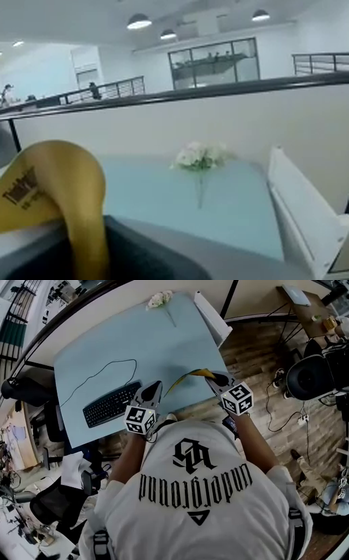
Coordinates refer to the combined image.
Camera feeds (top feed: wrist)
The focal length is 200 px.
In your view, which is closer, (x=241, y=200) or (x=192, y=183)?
(x=241, y=200)

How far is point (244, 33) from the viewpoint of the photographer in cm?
611.4

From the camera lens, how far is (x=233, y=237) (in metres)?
0.467

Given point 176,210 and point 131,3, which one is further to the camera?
point 131,3

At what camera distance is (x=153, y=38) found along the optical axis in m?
6.272

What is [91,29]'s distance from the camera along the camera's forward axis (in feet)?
13.701

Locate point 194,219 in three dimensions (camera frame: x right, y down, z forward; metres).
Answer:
(0.056, 0.202, 0.532)

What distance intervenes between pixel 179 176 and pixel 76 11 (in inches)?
173.84

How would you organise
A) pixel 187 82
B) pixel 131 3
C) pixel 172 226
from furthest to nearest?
pixel 187 82
pixel 131 3
pixel 172 226

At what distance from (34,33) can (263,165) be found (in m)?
4.056

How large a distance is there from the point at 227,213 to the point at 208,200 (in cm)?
7.2

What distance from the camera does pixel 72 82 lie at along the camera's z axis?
16.746 ft

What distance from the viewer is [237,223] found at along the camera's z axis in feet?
1.664

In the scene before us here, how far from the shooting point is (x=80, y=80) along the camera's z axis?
5.349 m

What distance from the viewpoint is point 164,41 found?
6386mm

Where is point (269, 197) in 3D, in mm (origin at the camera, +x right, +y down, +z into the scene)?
(274, 159, 596)

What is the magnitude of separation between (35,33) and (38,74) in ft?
8.685

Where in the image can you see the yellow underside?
(47, 178)
